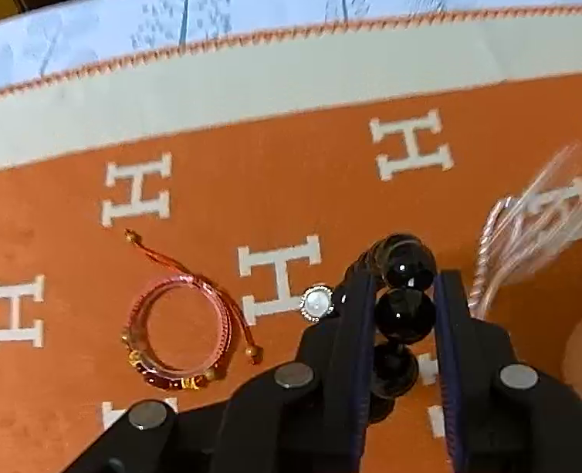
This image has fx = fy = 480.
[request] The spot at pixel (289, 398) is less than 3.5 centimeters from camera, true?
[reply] No
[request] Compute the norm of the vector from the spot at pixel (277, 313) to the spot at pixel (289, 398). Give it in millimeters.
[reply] Around 174 millimeters
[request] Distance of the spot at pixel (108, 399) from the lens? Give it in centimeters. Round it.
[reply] Around 24 centimeters
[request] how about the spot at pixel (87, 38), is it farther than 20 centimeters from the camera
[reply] Yes
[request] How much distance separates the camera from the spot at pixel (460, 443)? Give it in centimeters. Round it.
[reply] Around 7 centimeters
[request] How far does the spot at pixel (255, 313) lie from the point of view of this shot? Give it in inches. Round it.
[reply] Around 10 inches
